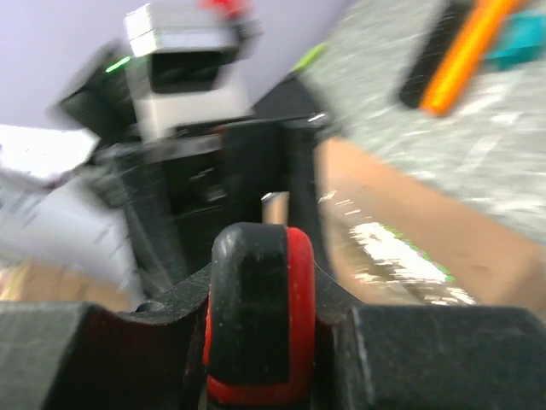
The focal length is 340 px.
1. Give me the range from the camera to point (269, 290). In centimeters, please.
6.8 centimeters
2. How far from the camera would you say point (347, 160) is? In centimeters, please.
39.2 centimeters
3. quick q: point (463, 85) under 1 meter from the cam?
yes
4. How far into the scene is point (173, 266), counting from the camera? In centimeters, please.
17.0 centimeters
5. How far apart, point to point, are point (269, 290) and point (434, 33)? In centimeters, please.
56.4 centimeters
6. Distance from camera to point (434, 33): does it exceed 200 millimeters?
yes
